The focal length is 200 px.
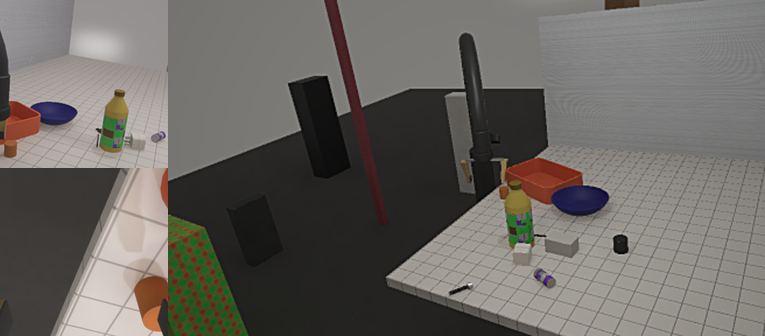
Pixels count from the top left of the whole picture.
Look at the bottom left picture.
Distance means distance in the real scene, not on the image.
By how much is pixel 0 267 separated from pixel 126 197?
1067 mm

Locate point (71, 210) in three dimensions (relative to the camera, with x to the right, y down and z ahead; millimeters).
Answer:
(-57, -189, 904)

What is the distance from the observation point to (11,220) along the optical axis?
0.933 meters

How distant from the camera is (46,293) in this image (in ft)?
3.895

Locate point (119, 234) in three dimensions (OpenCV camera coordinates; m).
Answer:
(0.028, -0.013, 0.159)

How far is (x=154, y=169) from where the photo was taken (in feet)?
0.432

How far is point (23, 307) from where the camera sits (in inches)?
49.44

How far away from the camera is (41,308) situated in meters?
1.260

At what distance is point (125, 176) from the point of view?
13.8 cm

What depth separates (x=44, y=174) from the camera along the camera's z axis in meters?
0.820

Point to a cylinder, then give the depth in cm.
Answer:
[151,299], 16.1 cm

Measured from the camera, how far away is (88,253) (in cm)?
18.5

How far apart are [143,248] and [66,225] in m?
0.800
